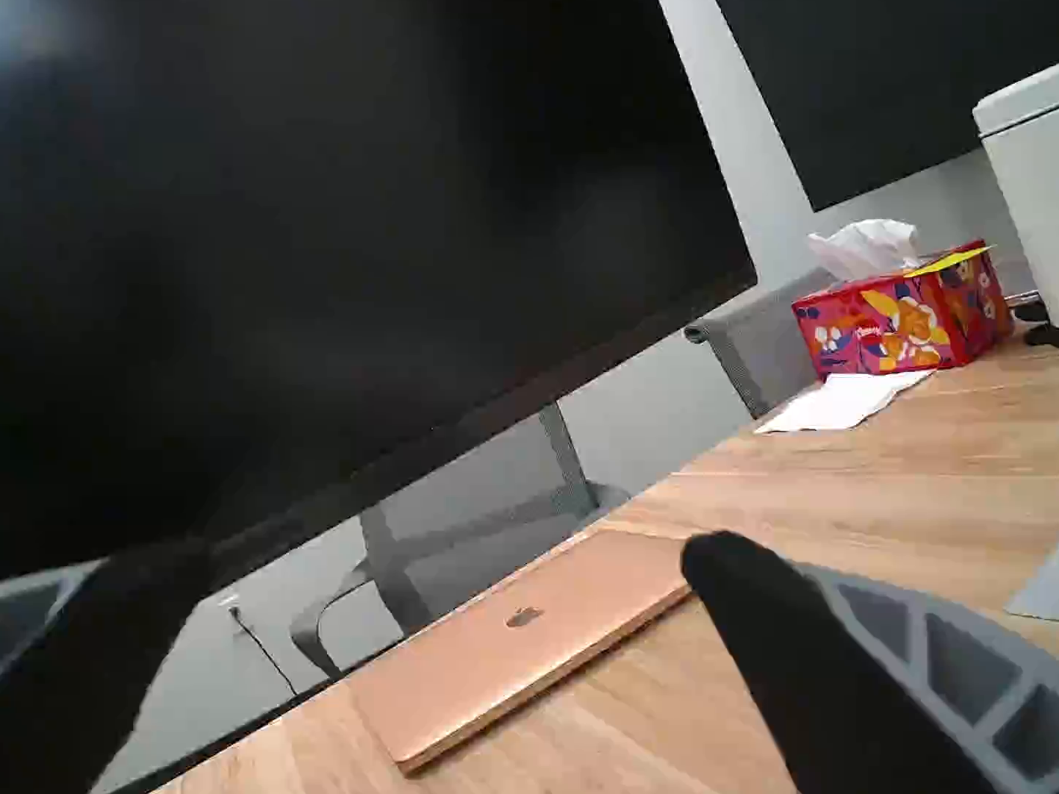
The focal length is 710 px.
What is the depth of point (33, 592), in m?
0.081
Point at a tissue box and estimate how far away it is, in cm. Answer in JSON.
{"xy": [923, 317], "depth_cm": 79.2}
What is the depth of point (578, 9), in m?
0.336
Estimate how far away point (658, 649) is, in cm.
48.5
